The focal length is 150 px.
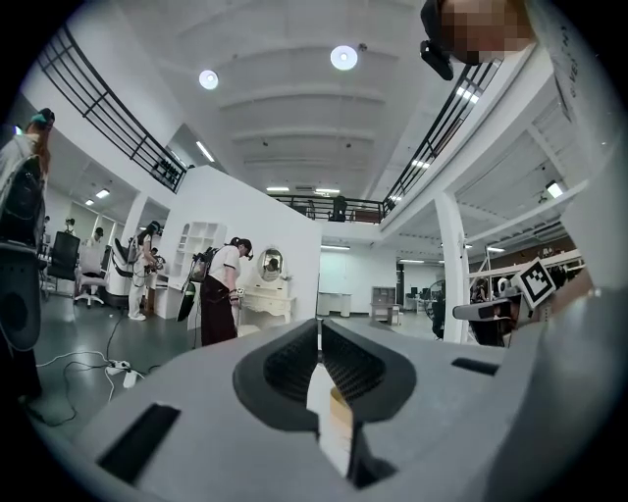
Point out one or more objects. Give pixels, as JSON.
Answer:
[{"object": "container", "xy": [340, 411]}]

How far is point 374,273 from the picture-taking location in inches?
188.09

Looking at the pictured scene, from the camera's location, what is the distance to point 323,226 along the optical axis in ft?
13.413

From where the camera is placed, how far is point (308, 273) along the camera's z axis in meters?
2.403

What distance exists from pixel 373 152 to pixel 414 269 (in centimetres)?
468.6

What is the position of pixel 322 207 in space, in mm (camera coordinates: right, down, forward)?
(180, -1364, 4847)

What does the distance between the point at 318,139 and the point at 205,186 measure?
4.167 m

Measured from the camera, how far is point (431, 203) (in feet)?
6.451

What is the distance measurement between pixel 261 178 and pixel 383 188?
604.6 centimetres

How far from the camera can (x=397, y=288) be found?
15.900 feet

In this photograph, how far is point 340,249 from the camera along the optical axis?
16.424 feet

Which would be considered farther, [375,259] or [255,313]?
[375,259]

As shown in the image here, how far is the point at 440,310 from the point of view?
6.722 ft

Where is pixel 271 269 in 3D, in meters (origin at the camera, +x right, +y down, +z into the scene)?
(-0.758, 0.352, 2.388)

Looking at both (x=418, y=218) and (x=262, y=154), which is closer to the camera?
(x=418, y=218)

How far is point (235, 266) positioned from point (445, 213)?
2661 mm

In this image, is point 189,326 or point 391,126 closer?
point 189,326

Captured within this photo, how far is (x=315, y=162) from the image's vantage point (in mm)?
5782
